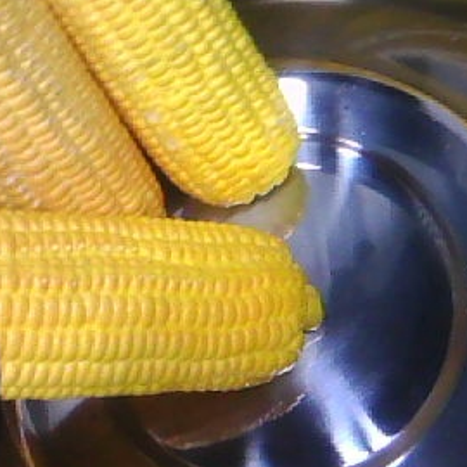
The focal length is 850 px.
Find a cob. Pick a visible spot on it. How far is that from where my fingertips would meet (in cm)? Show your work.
Where the fingertips would meet: at (266, 351), depth ≈ 12.0 cm
Cob: at (97, 303), depth ≈ 21.8 cm
Ahead = object depth − fingertip depth = 21.8 − 12.0 = 9.8 cm
Right of the fingertips ≈ -4.3 cm
Down from the fingertips ≈ 1.2 cm
Straight-line distance = √(ahead² + right² + down²) = √(9.8² + (-4.3)² + 1.2²) = 10.8 cm
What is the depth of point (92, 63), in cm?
26.1
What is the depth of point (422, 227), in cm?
31.8
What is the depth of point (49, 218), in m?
0.227
